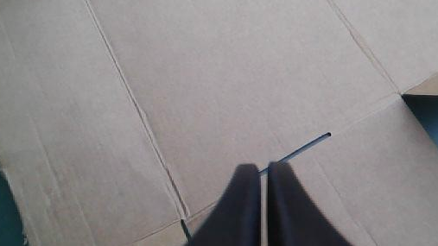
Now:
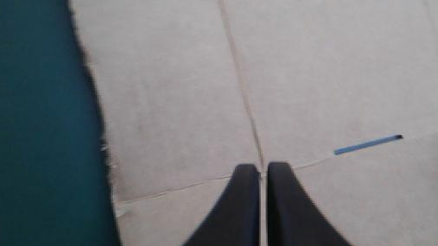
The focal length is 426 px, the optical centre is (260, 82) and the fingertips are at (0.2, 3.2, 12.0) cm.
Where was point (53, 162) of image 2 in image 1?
out of view
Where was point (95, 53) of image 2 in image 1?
[5, 157]
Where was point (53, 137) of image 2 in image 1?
out of view
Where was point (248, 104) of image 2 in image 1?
[159, 156]
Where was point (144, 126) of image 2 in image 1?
[58, 210]
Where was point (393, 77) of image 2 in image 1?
[306, 78]
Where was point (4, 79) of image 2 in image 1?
out of view
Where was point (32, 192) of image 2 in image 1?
out of view
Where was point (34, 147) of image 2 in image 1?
out of view
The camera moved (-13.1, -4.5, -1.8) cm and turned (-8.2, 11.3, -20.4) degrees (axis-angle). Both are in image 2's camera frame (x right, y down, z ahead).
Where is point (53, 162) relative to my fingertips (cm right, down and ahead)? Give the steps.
Match in image 1: out of view, so can't triangulate
Estimated depth ≈ 26.2 cm
Right of the camera = (x - centre x) × depth / focal length = (53 - 260) × 26.2 / 426 = -12.7 cm
Down from the camera = (y - centre y) × depth / focal length = (162 - 82) × 26.2 / 426 = 4.9 cm
From the fingertips = (right, down, depth) - fingertips = (-12.7, 4.9, 26.2) - (0.2, 3.2, 12.0) = (-12.9, 1.7, 14.2) cm
Between the fingers? no
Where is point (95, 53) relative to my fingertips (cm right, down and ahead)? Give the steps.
Match in image 1: (5, 157)
Lens distortion: small
With the camera's turn undone = (5, 157) rotated by (8.2, -11.3, 20.4) degrees = (-126, -21)
Disparity in x = -126 - 95 = -221 px
Pixels from centre = -126 - 260 = -386 px
Depth = (focal length × move right - pixels from centre × move ahead) / disparity = (426 × (-13.1) - (-386) × (-1.8)) / (-221) = (-5580.6 - 694.8) / (-221) = -6275.4 / (-221) = 28.4 cm
Right of the camera = (x - centre x) × depth / focal length = (95 - 260) × 28.4 / 426 = -11.0 cm
Down from the camera = (y - centre y) × depth / focal length = (53 - 82) × 28.4 / 426 = -1.9 cm
From the fingertips = (right, down, depth) - fingertips = (-11.0, -1.9, 28.4) - (0.2, 3.2, 12.0) = (-11.2, -5.1, 16.4) cm
Between the fingers? no
